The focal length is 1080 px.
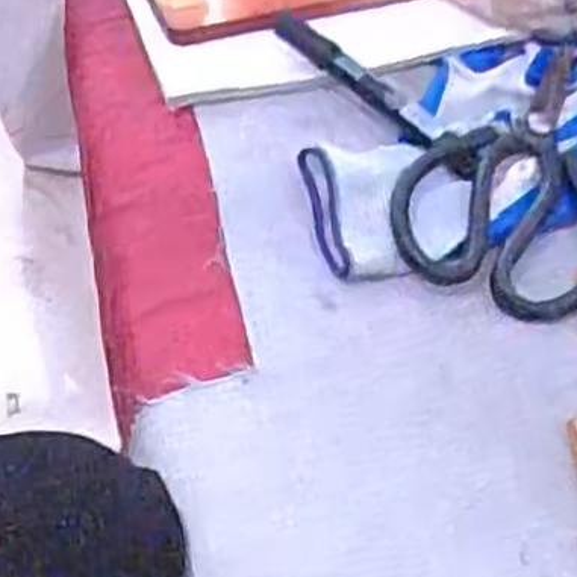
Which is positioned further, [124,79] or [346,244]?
[124,79]

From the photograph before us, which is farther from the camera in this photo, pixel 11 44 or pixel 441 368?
pixel 11 44

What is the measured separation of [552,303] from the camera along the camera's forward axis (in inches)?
18.52

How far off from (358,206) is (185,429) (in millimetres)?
136

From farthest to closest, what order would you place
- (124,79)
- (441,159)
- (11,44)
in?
1. (11,44)
2. (124,79)
3. (441,159)

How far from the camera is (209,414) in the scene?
426 millimetres

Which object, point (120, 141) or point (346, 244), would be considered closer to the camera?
point (346, 244)

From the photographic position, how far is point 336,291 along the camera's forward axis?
0.470 metres

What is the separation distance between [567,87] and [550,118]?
0.025 m

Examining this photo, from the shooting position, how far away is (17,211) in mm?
1138

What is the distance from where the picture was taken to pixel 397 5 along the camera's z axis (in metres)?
0.588

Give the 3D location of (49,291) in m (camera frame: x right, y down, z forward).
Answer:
(-0.248, 0.003, 1.103)

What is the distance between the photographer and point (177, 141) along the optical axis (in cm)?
53.1

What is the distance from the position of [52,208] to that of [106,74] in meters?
0.567

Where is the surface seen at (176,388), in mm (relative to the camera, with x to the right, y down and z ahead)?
(-46, 41, 436)

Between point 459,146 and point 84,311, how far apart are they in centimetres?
67.3

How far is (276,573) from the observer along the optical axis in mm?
383

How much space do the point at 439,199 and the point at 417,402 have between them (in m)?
0.107

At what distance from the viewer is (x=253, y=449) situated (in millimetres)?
415

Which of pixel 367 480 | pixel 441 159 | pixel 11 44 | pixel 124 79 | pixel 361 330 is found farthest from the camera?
pixel 11 44

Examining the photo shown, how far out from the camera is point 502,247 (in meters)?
0.485

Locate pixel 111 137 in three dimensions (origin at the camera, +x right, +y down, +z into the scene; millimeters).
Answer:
(-88, -76, 534)
